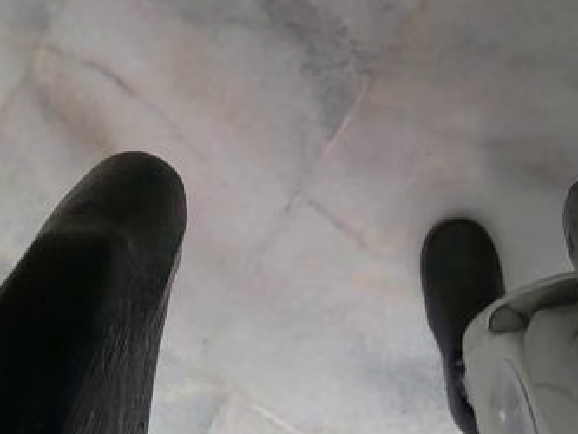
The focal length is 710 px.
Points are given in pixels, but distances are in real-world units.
What's the distance between the point at column 247, row 330 and the point at column 372, row 363? -> 11.5 cm
depth from camera for the point at column 247, row 330 -> 64.6 cm
Say which is nearer to the lens: the point at column 70, row 313 or the point at column 216, row 186. -> the point at column 70, row 313
Depth reading at the point at column 108, row 379? -> 7.0 cm
Can you tell how far the point at column 306, row 183 is from the camera? -> 62.5 cm
